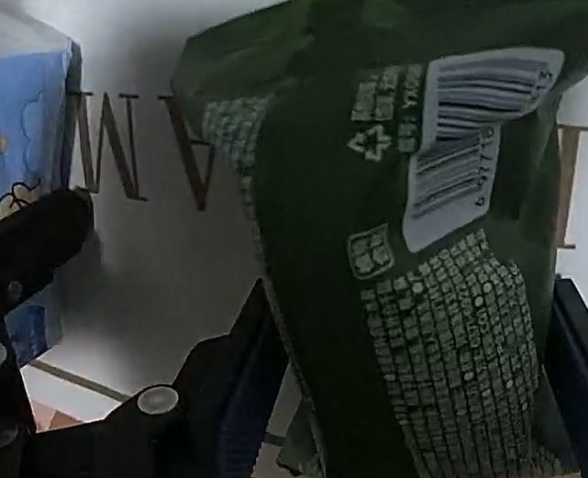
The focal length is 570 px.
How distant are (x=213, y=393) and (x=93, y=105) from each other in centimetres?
7.5

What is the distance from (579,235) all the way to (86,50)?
11.4 centimetres

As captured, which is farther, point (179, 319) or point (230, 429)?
point (179, 319)

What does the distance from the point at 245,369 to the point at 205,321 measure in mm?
50

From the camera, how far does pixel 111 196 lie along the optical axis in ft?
0.443

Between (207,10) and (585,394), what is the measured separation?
3.88 inches

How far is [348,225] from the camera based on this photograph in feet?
0.243

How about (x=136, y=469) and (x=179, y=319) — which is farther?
(x=179, y=319)

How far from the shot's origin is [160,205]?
13.1 cm

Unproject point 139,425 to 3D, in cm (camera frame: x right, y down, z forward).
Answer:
(-2.4, 2.8, 7.9)

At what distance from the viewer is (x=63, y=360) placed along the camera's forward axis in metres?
0.169

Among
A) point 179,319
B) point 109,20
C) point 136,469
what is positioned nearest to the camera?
point 136,469

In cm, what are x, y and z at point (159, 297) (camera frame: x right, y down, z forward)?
(-3.5, 1.6, 14.3)

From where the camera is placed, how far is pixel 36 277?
0.385ft

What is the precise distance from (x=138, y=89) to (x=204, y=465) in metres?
0.080

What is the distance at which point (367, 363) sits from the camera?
87mm

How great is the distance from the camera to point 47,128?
126mm

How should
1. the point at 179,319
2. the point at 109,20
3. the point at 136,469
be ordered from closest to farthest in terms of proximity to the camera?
the point at 136,469, the point at 109,20, the point at 179,319

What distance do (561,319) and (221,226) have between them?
0.244 feet

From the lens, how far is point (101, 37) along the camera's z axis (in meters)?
0.118

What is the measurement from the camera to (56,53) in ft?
0.388

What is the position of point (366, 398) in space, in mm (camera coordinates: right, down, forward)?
(11, 27, 91)
